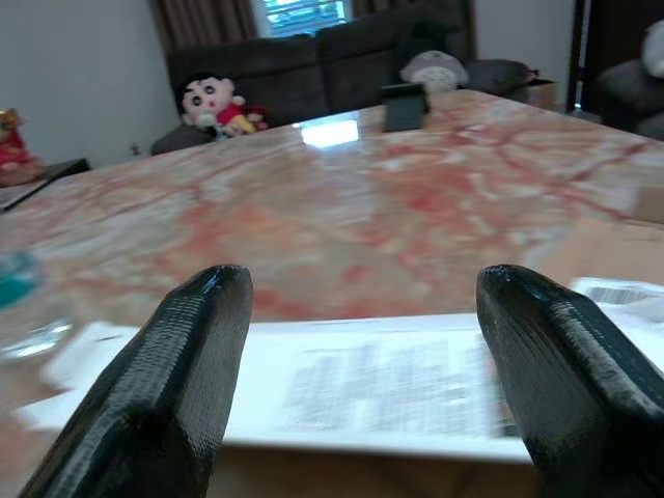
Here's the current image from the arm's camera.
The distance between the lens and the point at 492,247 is 12.5 inches.
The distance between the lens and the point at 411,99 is 27.8 inches.
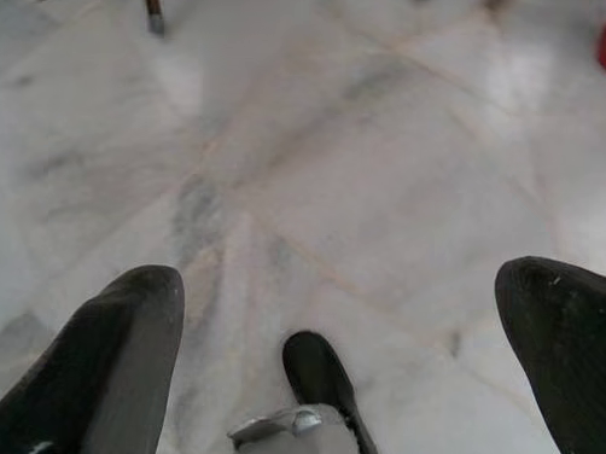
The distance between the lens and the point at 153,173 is 28.7 inches.
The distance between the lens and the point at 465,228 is 24.9 inches.
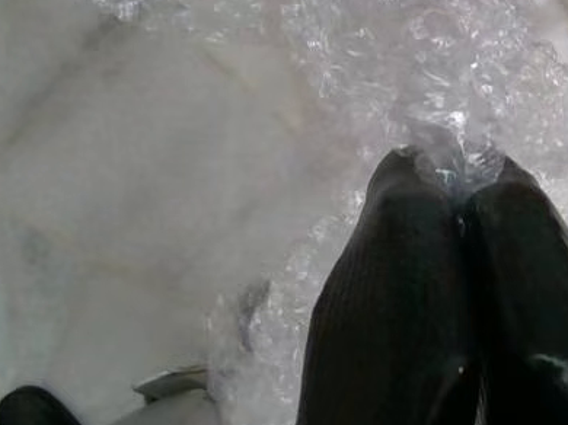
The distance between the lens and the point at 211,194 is 26.7 inches.
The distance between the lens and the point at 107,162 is 27.4 inches.
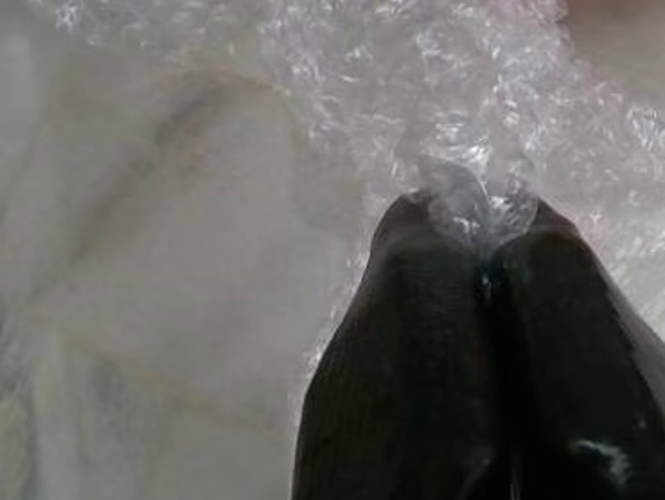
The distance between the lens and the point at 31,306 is 29.1 inches.
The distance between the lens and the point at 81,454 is 28.0 inches.
